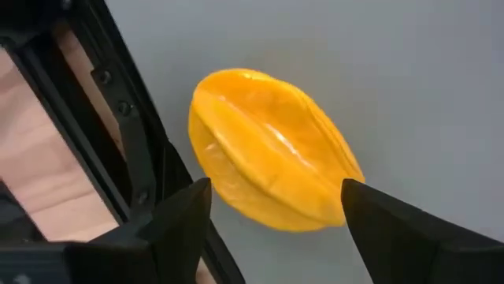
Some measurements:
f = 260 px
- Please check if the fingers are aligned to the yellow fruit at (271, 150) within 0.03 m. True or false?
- true
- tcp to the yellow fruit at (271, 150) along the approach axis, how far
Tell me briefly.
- The axial distance from the jaws to the yellow fruit at (271, 150) is 0.012 m.
